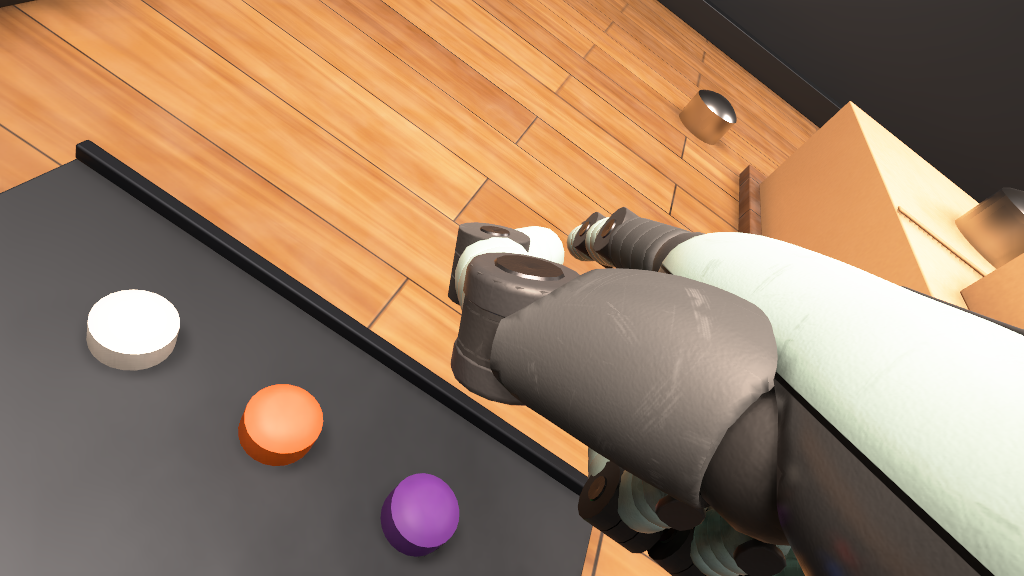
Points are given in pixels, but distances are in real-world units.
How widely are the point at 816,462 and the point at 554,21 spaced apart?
1.131 m

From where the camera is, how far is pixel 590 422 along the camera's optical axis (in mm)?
83

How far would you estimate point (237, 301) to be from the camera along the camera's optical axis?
13.96 inches

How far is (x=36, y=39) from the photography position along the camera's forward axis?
1.473 feet

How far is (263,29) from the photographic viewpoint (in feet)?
1.983

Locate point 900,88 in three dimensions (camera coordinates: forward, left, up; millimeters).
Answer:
(1619, -1075, 552)

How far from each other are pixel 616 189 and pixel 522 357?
2.382 feet

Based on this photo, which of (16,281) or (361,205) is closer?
(16,281)

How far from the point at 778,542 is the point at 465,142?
2.080 feet

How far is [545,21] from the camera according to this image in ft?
3.433

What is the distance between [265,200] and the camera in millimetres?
467

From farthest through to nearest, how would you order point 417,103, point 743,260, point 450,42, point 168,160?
1. point 450,42
2. point 417,103
3. point 168,160
4. point 743,260

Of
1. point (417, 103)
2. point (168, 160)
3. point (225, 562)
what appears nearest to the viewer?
point (225, 562)

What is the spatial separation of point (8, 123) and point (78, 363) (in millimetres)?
220

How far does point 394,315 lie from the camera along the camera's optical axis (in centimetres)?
46.2

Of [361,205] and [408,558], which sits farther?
[361,205]

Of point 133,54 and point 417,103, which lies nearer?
point 133,54

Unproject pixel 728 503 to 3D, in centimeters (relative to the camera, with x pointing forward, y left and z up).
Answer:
(7.2, -2.7, -2.7)

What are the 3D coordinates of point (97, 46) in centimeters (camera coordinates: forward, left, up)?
(47.6, 33.7, 19.6)

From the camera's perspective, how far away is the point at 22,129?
39.7 cm

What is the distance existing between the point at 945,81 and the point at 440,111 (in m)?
1.579

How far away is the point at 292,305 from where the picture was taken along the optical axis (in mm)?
372
